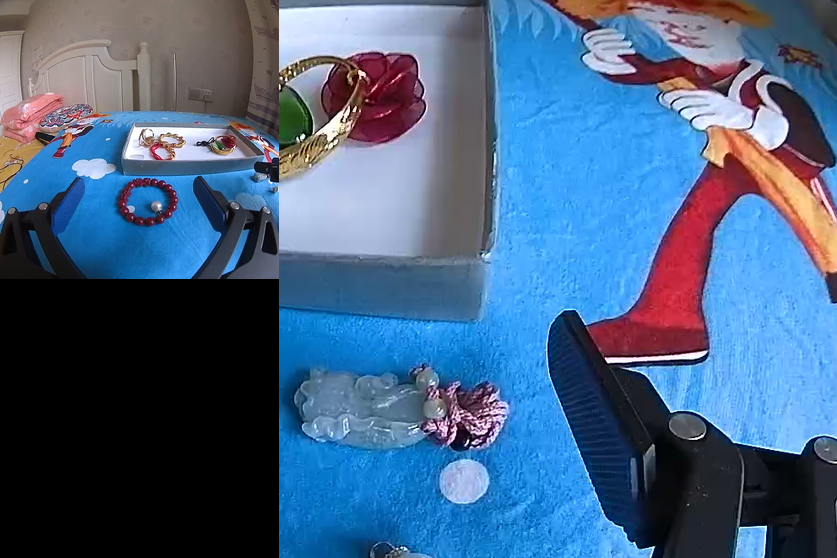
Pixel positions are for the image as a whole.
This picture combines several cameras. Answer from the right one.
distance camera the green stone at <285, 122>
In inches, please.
about 6.9 inches
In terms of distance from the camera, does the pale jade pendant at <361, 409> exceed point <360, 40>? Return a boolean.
false
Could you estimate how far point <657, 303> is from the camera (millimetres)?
about 172 millimetres
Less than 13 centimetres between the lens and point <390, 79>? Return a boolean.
false
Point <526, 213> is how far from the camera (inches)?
about 7.3 inches
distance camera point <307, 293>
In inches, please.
about 5.4 inches
